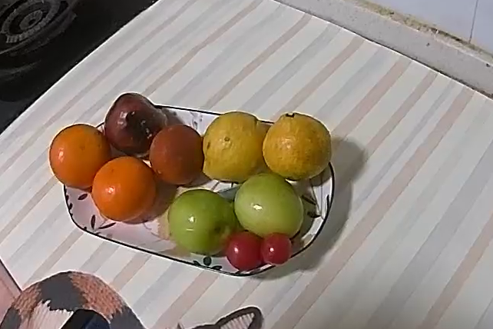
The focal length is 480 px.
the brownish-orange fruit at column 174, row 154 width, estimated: 0.050 m
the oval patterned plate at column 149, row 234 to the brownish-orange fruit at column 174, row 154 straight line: 0.078 m
